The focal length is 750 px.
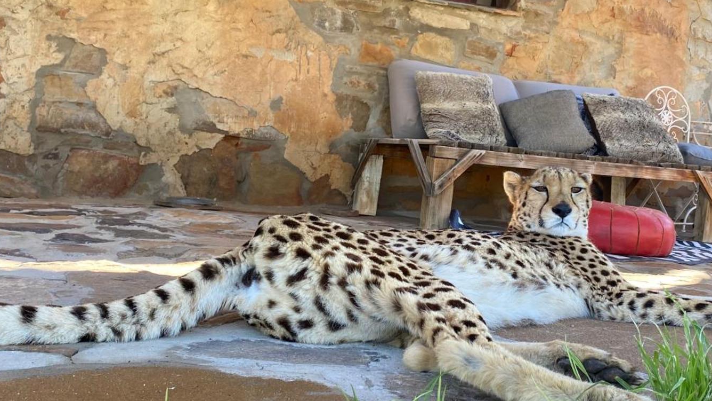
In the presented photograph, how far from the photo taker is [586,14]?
7.07 metres

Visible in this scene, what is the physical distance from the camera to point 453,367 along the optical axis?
1.65 metres

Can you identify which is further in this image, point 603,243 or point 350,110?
point 350,110

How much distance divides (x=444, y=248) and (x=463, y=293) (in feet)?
0.74

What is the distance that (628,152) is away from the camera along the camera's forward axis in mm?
5654

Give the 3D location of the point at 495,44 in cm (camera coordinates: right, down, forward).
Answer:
(129, -144, 683)

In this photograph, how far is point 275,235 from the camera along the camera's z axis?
6.87 feet

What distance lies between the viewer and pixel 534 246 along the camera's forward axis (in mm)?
2945

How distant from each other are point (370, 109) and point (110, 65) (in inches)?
82.6

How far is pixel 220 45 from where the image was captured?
6073mm

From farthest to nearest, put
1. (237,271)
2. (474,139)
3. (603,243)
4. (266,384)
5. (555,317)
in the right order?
1. (474,139)
2. (603,243)
3. (555,317)
4. (237,271)
5. (266,384)

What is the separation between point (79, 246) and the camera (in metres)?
3.60

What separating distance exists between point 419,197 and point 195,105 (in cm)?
203

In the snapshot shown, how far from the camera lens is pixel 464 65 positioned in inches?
266

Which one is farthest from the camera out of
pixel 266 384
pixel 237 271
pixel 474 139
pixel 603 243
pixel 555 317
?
pixel 474 139

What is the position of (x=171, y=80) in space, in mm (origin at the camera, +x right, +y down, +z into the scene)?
(-1434, -937, 5991)

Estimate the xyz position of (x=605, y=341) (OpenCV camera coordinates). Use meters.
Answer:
(0.77, 0.44, 2.25)

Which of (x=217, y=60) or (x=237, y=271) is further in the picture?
(x=217, y=60)

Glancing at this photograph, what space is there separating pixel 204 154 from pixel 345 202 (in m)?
1.22

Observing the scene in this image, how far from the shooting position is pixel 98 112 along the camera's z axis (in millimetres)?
5855

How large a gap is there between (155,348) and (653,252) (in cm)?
362

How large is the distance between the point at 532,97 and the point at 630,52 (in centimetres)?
189
